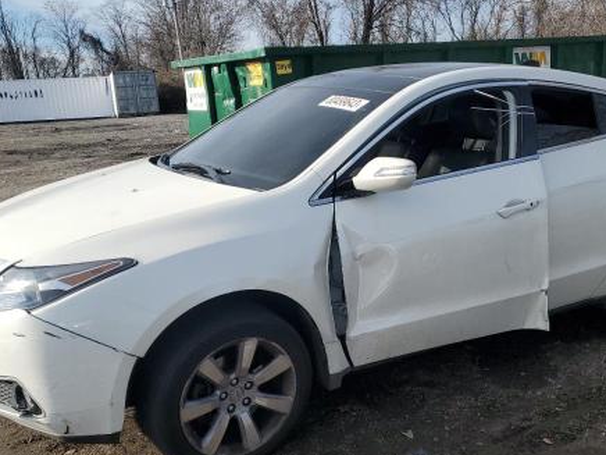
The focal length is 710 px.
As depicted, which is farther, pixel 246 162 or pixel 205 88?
pixel 205 88

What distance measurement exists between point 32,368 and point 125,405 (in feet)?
1.31

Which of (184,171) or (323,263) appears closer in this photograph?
(323,263)

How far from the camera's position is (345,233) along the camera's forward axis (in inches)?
125

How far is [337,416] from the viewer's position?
3.63 meters

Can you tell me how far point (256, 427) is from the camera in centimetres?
317

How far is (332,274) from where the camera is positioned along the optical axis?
317cm

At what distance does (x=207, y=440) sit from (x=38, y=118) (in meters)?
44.0

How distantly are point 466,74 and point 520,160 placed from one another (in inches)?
21.4

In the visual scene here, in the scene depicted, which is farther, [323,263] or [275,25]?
[275,25]

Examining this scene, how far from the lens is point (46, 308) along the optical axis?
8.87 feet

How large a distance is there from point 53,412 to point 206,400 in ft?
2.00

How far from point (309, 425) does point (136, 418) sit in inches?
37.3

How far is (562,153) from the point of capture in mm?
3922

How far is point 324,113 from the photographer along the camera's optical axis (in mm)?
3727

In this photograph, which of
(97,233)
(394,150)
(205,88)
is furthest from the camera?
(205,88)

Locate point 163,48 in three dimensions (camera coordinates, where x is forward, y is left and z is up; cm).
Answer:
(6000, 1154, 1480)

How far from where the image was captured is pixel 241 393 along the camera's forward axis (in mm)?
3077

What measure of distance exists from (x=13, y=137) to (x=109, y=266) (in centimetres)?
2769

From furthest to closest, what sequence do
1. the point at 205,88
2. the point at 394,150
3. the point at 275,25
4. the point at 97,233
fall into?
1. the point at 275,25
2. the point at 205,88
3. the point at 394,150
4. the point at 97,233

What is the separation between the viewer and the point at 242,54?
7.79m

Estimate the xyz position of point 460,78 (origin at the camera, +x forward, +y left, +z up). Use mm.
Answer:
(3776, -834, 784)

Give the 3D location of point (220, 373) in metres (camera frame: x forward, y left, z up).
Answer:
(3.00, 0.35, -0.62)
